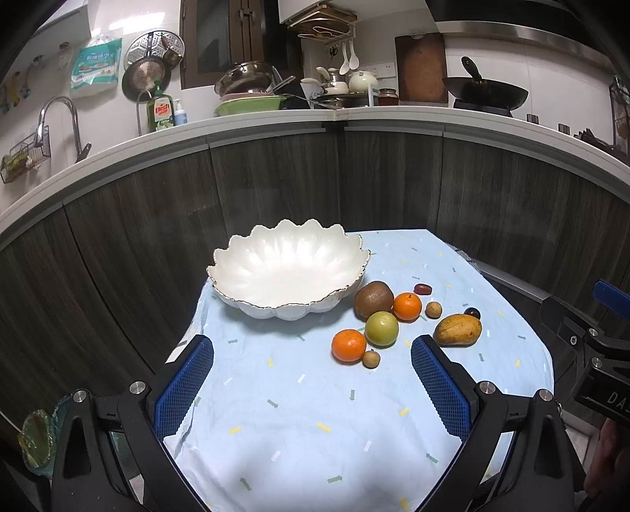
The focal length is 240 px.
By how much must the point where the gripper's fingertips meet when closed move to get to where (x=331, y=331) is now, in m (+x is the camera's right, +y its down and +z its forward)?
(0.029, 0.060, 0.223)

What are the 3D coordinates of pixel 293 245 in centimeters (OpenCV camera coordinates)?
(-4.1, -4.9, 53.5)

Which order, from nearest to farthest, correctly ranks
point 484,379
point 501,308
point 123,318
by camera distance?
point 484,379 → point 501,308 → point 123,318

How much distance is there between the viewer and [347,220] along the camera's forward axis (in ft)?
2.949

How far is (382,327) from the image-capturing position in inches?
12.04

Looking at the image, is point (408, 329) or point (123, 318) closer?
point (408, 329)

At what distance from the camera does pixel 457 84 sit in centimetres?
51.3

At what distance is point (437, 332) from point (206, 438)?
331 millimetres

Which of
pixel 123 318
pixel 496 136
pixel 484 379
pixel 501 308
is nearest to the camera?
pixel 484 379

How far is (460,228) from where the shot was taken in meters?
0.562

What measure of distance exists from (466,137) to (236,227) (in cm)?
66.1

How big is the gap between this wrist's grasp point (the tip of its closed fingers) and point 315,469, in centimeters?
17.5

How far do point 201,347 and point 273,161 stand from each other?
0.657 meters

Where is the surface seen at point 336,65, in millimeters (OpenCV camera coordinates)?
(135, -1157, 1016)

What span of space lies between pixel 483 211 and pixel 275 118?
60.4 centimetres

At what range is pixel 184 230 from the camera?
0.557m

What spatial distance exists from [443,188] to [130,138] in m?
1.122

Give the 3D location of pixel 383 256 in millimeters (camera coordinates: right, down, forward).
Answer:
(159, -27, 524)

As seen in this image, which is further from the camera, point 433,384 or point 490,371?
point 490,371

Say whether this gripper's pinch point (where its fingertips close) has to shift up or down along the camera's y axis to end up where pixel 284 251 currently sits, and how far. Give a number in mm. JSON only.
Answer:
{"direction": "up", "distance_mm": 71}

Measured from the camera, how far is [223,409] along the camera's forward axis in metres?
0.244

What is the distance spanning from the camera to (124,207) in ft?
1.402

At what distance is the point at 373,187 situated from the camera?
739 millimetres

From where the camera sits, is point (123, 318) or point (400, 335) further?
point (123, 318)

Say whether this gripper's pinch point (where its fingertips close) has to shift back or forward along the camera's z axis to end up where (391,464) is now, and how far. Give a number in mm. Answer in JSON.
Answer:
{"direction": "forward", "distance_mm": 46}

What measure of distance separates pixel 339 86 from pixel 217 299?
1.253 metres

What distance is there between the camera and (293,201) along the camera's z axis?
29.53 inches
